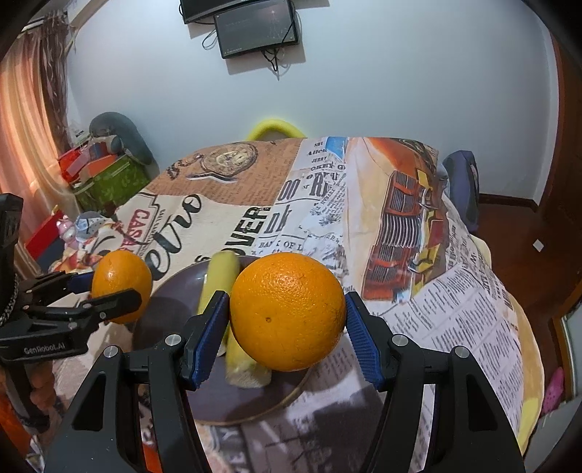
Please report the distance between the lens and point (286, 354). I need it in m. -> Around 0.092 m.
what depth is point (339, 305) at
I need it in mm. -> Close to 101 mm.
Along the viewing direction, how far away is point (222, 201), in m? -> The depth is 0.396 m.
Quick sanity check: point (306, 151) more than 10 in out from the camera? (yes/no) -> Yes.
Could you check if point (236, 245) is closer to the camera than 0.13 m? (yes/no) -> No.
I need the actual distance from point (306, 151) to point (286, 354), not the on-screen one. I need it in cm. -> Around 44.0 cm, point to point.
